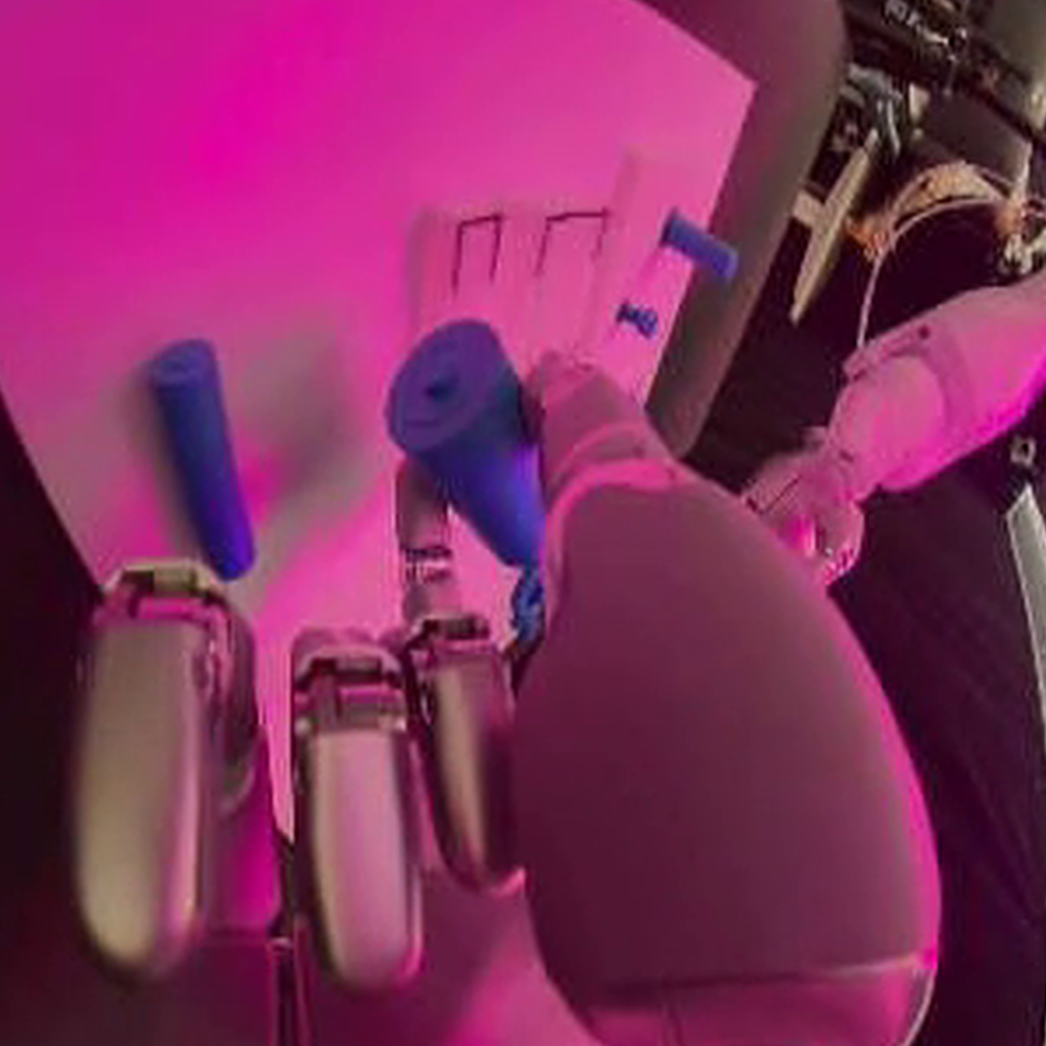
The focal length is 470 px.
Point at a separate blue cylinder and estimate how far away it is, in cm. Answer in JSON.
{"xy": [180, 376], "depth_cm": 7.3}
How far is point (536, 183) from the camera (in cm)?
14.4
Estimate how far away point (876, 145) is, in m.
0.917
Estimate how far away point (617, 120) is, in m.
0.156
